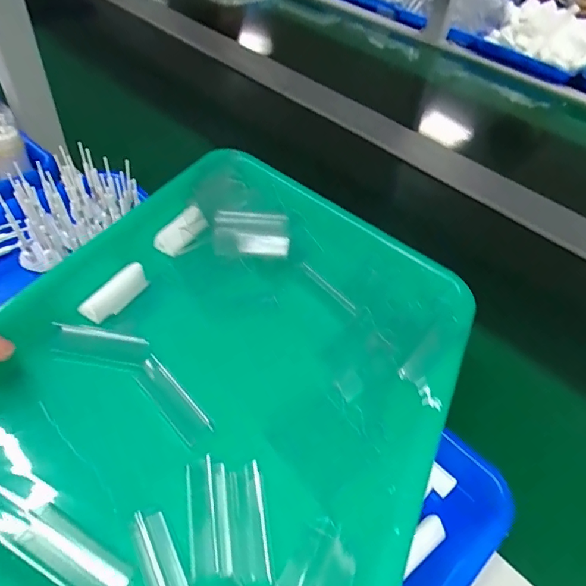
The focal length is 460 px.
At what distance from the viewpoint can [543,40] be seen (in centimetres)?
100.4

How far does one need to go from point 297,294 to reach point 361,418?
0.330ft

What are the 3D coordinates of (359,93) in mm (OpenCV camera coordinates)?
(251, -755, 1753)

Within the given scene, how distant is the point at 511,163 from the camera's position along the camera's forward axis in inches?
64.22

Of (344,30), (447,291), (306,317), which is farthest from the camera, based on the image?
(344,30)

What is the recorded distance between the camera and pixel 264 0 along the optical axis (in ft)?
5.640

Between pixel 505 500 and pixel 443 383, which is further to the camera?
pixel 505 500

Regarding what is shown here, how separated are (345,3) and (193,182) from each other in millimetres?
1221

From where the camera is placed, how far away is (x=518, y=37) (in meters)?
1.028

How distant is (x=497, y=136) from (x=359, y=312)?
5.195 feet

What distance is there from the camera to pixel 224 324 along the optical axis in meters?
0.319

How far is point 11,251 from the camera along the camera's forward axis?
43.2 centimetres

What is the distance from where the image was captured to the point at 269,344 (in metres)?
0.316

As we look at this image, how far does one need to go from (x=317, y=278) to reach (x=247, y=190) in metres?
0.089

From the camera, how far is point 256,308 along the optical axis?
1.072 ft

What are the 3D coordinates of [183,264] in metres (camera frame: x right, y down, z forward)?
(-0.078, -0.020, 0.331)

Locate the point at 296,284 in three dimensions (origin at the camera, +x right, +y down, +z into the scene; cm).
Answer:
(0.3, -0.6, 34.3)

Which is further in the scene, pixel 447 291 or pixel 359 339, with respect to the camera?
pixel 447 291

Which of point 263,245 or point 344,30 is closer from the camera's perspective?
point 263,245

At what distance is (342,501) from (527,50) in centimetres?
108.0

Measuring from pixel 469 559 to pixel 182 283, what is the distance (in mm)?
272

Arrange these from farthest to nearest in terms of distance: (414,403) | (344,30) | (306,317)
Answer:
(344,30) → (306,317) → (414,403)

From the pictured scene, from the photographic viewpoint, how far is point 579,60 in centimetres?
97.2
